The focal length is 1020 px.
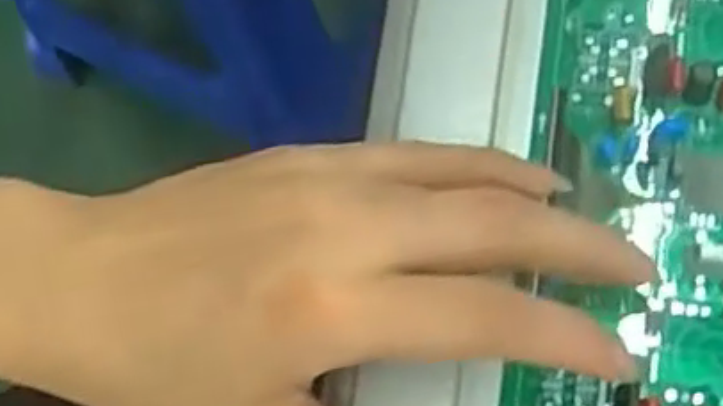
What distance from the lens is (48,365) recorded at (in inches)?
10.52

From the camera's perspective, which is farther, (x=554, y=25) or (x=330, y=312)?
(x=554, y=25)

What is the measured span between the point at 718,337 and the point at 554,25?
11.0cm

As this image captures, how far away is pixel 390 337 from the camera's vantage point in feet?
0.793

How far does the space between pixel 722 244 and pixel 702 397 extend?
0.150 ft

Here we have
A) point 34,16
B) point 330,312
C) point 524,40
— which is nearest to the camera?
point 330,312

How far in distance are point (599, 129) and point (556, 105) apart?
16mm

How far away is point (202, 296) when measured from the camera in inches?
9.85

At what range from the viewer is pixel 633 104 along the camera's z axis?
0.308 m

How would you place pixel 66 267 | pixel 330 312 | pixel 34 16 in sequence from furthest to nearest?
pixel 34 16 → pixel 66 267 → pixel 330 312

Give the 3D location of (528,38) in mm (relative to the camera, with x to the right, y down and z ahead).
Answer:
(51, -51, 315)

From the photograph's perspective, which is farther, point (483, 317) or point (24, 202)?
point (24, 202)

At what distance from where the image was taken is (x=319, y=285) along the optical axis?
9.43 inches

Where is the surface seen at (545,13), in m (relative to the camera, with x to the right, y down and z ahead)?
(0.058, -0.060, 0.323)

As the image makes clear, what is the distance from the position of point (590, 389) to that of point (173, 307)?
11.7 centimetres

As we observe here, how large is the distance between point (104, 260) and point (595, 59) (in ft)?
0.517

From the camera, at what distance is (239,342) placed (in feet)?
0.808

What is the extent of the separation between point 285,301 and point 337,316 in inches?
0.49

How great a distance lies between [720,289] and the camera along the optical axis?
0.287 meters

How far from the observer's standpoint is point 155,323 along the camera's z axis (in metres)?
0.254

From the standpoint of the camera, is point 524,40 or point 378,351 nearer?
point 378,351

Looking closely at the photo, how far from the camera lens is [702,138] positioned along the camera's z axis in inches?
11.94

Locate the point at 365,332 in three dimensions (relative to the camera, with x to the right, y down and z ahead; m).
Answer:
(0.001, 0.030, 0.241)
